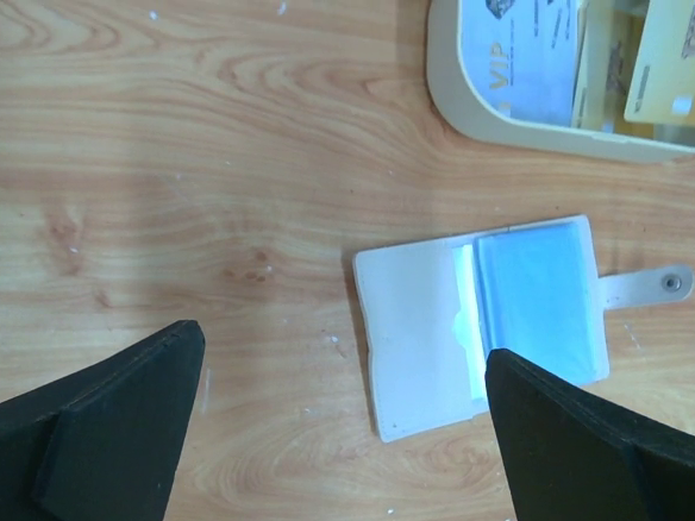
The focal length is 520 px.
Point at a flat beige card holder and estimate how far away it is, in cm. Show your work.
Location: (421, 345)
Edge pixels: (368, 347), (691, 295)
Size in the image = sqrt((691 - 368)^2 + (347 - 295)^2) = 327 px
True size: about 19.0 cm
Distance from the camera = focal length * true size / size in the image = 520 * 19.0 / 327 = 30.2 cm
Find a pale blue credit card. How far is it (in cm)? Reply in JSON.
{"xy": [527, 71], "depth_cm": 29.6}
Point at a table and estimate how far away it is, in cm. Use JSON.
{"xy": [123, 179], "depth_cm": 24.5}
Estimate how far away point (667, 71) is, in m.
0.283
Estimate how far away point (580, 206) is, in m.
0.321
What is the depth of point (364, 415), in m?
0.281
